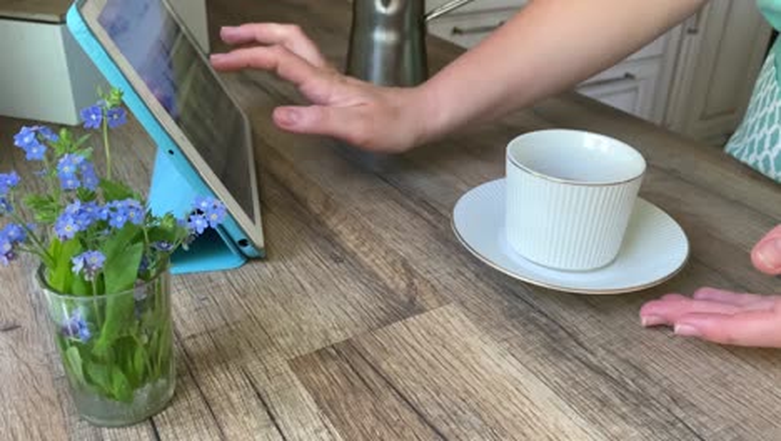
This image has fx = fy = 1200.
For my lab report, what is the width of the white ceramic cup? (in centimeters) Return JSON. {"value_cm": 8.7}
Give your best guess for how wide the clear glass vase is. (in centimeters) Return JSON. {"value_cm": 7.0}
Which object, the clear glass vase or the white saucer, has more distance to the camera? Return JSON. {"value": "white saucer"}
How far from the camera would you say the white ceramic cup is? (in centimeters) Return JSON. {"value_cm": 72.5}
